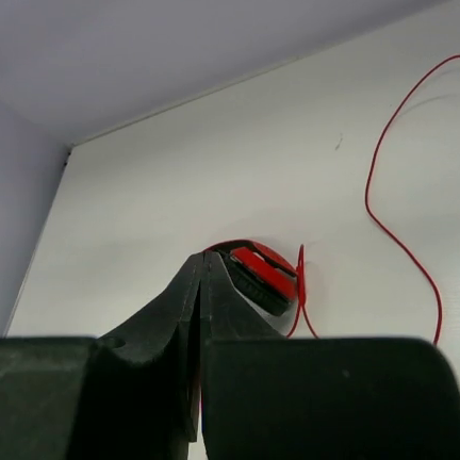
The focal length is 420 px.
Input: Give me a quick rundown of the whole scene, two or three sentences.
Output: A red and black object that looks like headphones sits on a white surface, partly hidden behind the dark gripper. A thin red cable curves across the right side of the surface. Plain pale walls border the surface at the top and left.
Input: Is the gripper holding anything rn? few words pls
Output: Nothing visibly held
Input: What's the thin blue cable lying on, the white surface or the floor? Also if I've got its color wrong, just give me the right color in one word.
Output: Red
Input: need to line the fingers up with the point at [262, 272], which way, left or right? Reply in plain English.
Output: Right!
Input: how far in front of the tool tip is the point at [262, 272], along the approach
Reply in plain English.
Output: Around 14.3 cm to go.
